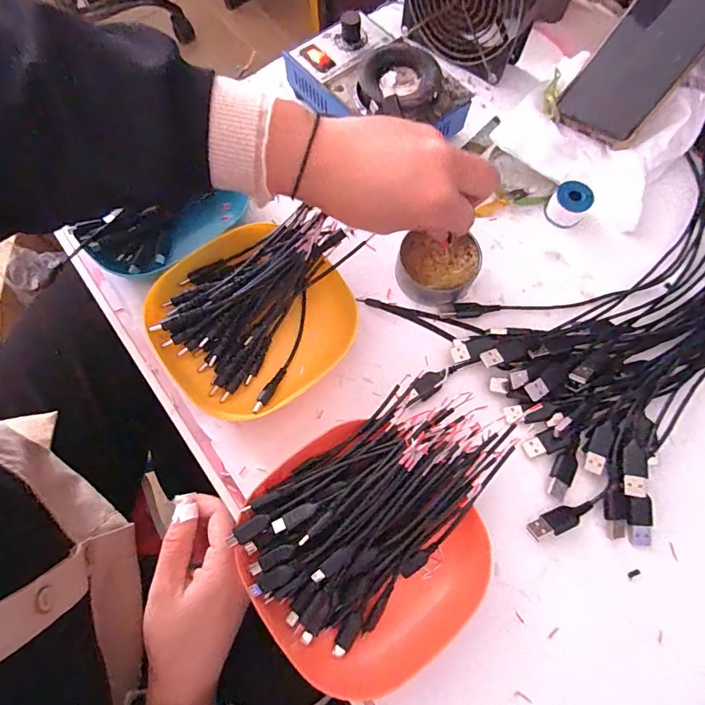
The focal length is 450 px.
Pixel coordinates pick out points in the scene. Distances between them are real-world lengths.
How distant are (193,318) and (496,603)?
28.1 centimetres

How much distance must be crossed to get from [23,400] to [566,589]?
0.545 meters

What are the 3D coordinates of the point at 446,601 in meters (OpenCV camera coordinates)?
(0.056, 0.150, 0.276)

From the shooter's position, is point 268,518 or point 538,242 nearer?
point 268,518

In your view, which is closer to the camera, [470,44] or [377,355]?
[377,355]

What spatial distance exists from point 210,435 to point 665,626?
322mm

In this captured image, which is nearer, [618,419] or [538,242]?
[618,419]

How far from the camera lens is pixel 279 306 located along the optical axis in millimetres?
337

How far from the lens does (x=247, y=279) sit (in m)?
0.331

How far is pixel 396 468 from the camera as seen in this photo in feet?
0.919

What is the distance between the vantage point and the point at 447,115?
0.381 metres

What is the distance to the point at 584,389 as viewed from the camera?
327mm

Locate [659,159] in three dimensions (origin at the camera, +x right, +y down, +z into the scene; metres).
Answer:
(0.266, -0.167, 0.396)

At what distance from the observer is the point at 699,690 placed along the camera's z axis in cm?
28.4

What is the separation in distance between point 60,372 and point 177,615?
1.099ft

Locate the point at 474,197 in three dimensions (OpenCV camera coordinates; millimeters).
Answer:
(79, -101, 292)

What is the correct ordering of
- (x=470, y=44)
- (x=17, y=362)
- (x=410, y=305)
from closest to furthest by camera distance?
(x=410, y=305)
(x=470, y=44)
(x=17, y=362)

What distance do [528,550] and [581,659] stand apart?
6.7cm

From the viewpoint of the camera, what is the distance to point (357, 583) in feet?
0.916

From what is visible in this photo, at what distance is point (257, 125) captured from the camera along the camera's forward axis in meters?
0.239

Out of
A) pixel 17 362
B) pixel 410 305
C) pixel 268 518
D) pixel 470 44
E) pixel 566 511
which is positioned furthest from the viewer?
pixel 17 362

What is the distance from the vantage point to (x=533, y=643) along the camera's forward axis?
288 mm

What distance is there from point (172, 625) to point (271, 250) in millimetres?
262
